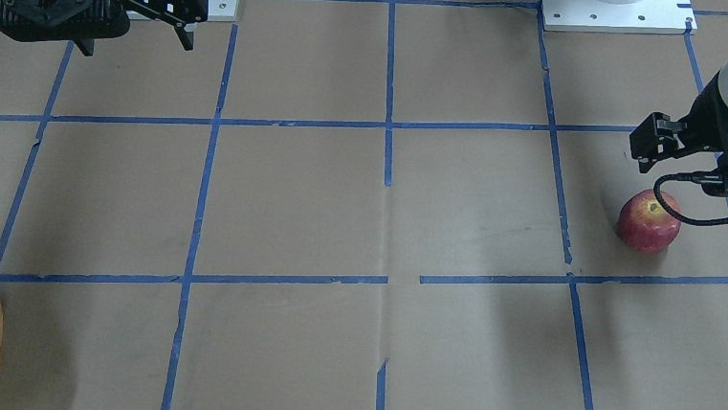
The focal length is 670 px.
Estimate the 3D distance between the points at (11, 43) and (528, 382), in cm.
89.8
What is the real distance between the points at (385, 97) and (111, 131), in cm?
39.1
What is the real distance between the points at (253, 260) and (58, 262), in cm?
24.1
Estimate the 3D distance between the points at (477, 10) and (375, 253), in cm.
45.9
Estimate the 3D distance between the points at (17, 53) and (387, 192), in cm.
60.6
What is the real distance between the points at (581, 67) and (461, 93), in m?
0.197
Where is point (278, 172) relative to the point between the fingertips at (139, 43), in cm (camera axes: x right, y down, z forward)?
6.1, 11.9, 29.8
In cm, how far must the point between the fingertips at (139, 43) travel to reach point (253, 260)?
32.7
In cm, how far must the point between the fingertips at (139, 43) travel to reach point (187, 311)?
34.8
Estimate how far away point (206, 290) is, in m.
0.833
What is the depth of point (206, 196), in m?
0.898
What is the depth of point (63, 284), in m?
0.831
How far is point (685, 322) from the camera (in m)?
0.844
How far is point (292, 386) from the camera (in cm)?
78.2
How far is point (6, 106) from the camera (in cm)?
95.0
